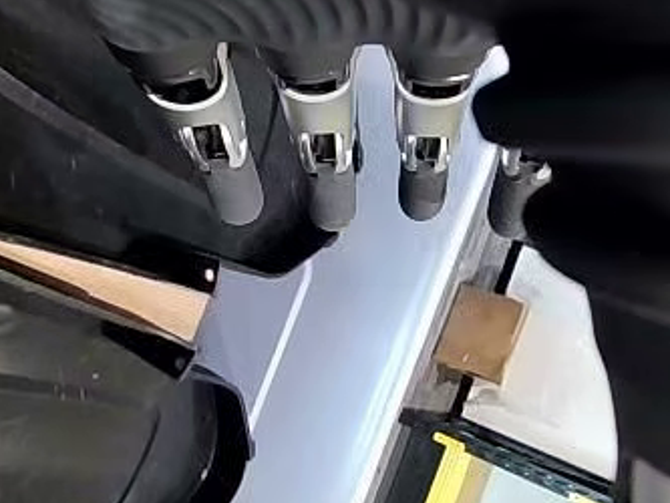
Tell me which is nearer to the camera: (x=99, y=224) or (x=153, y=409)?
(x=99, y=224)

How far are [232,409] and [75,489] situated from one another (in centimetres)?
9.5

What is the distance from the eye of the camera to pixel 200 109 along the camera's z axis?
0.136m

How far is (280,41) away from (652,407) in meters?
0.073

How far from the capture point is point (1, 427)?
0.256 meters

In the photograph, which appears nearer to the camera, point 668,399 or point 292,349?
point 668,399

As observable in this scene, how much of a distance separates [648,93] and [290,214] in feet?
1.030

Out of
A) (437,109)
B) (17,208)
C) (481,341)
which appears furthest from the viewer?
(481,341)

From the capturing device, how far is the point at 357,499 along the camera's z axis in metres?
0.377

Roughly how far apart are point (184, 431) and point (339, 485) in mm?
104

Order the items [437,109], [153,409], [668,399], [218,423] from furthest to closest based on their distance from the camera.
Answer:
[218,423] > [153,409] > [437,109] > [668,399]

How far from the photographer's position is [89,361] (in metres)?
0.283

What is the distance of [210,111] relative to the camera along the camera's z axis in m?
0.138

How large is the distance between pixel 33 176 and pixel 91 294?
0.049 metres

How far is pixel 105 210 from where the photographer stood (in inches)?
10.79

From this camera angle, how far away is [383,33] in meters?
0.098

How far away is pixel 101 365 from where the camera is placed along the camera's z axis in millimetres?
288

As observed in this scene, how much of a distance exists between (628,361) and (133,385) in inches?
11.18

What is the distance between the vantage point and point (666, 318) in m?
0.055

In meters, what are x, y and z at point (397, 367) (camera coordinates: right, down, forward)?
(0.039, 0.073, 0.390)

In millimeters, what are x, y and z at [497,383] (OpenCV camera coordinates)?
(297, 240, 1113)

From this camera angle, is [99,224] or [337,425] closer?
[99,224]

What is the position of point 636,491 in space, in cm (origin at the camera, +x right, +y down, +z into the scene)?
(3.4, 2.7, 6.6)
